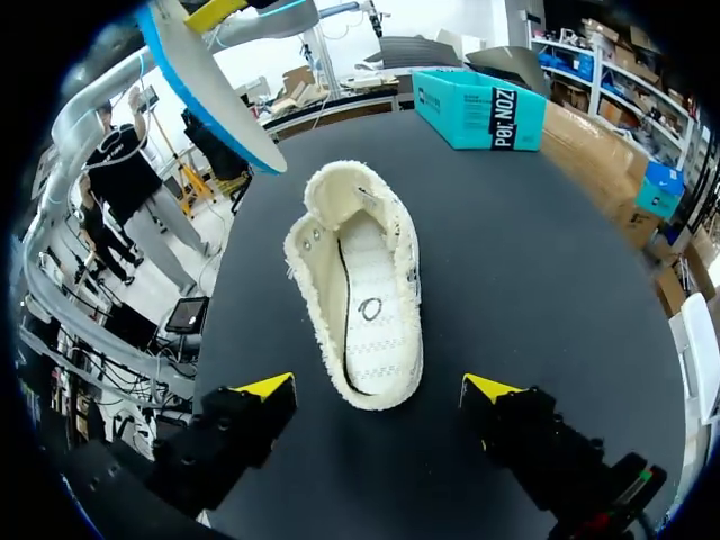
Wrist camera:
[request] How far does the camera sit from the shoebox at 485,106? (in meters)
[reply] Approximately 0.313 m.
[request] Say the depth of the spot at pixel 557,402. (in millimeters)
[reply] Roughly 154 mm from the viewpoint.
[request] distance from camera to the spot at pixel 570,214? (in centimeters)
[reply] It's 27.3 cm away.
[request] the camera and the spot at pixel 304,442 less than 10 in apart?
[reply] yes
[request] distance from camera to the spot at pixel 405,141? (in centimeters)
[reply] The camera is 45.4 cm from the spot at pixel 405,141.
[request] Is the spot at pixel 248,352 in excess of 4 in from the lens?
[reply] yes
